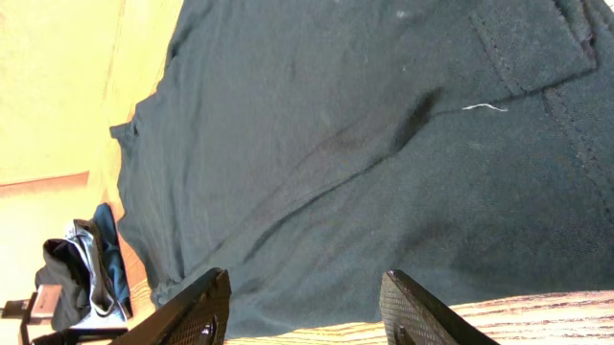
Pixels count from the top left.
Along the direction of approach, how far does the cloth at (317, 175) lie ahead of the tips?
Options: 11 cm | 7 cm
11 cm
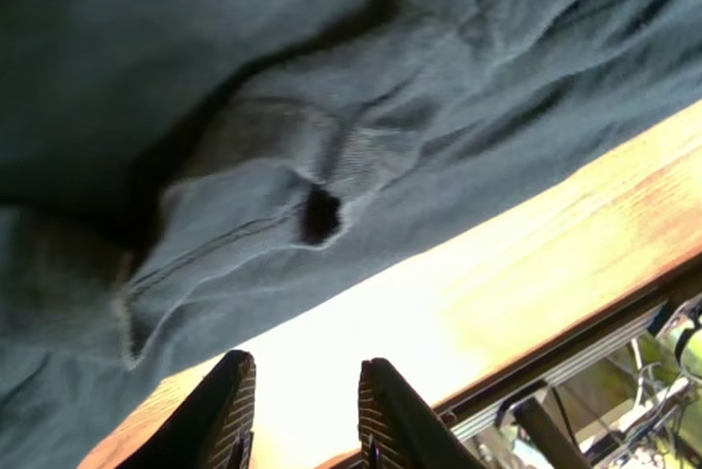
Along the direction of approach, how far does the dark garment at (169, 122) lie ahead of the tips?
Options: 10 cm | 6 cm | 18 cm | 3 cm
3 cm
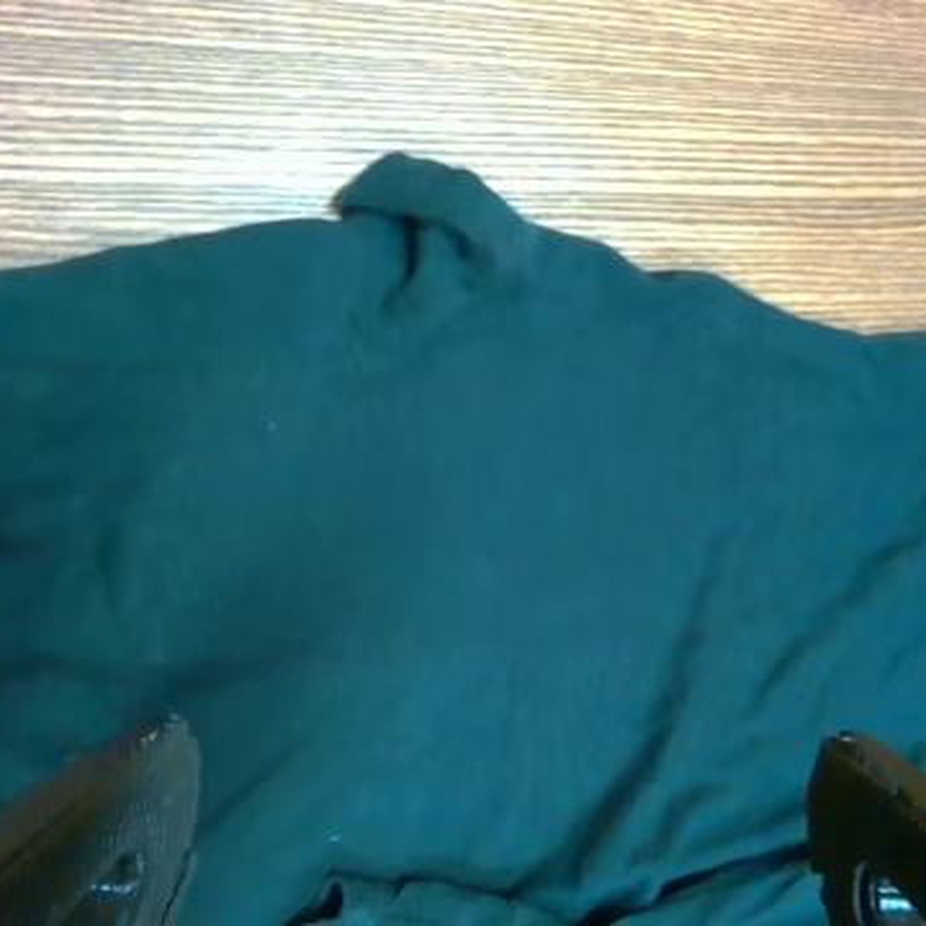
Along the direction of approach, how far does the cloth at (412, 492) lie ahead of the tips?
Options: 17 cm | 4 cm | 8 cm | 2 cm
17 cm
